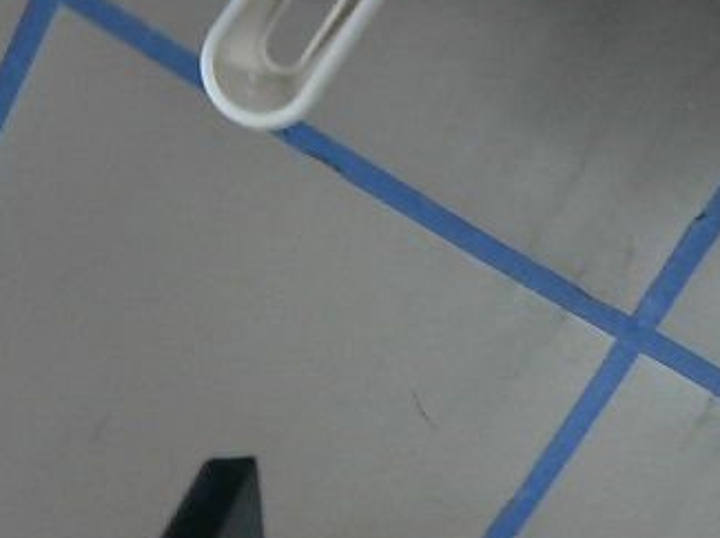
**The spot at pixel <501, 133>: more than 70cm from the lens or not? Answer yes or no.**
no

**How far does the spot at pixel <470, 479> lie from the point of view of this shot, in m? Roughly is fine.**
The spot at pixel <470, 479> appears at a camera distance of 0.40m.

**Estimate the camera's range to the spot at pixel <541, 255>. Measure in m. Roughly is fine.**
The spot at pixel <541, 255> appears at a camera distance of 0.37m.

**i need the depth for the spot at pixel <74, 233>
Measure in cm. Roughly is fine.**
The z-distance from the camera to the spot at pixel <74, 233> is 40cm.

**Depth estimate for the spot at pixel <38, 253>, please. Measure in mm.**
The z-distance from the camera to the spot at pixel <38, 253> is 403mm.

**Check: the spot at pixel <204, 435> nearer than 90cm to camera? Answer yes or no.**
yes

